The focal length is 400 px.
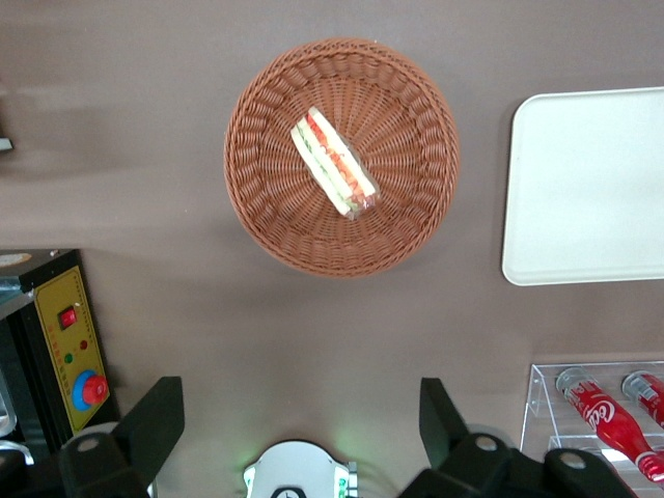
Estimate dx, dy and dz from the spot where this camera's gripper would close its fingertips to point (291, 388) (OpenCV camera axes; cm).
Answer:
(-6.1, 17.1, 50.7)

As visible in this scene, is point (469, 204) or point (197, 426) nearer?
point (469, 204)

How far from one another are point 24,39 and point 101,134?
0.448ft

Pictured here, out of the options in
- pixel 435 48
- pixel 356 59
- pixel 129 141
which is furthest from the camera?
pixel 129 141

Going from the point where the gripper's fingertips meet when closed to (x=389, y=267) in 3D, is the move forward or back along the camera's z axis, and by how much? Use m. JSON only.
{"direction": "forward", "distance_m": 0.378}

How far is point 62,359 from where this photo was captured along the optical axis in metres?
0.547

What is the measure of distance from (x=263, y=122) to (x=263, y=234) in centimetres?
14.6

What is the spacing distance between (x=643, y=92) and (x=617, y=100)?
0.031 meters

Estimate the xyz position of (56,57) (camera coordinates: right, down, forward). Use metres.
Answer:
(-0.359, -0.254, 0.517)

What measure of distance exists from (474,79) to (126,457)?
0.550m

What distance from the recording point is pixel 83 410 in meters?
0.584

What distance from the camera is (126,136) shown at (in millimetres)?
546

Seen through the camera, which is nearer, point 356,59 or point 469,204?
point 356,59

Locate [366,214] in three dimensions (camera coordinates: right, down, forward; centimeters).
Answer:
(4.4, -5.6, 56.3)

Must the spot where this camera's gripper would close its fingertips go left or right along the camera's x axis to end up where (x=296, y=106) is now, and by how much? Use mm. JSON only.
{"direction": "left", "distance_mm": 38}

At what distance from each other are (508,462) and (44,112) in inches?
26.13

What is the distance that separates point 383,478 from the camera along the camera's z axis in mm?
729

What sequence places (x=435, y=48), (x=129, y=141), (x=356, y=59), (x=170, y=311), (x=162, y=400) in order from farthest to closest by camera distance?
(x=170, y=311) → (x=129, y=141) → (x=435, y=48) → (x=356, y=59) → (x=162, y=400)

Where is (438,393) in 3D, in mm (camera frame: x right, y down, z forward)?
(34, 45, 131)

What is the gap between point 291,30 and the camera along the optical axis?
1.650 ft

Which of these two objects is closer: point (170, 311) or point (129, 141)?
point (129, 141)

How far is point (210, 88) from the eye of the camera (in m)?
0.525

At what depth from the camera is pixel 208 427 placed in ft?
2.293

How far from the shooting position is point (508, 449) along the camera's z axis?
103mm

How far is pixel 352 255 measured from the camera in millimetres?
563

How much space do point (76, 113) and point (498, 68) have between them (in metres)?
0.560

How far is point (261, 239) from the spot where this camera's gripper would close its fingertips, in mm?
386
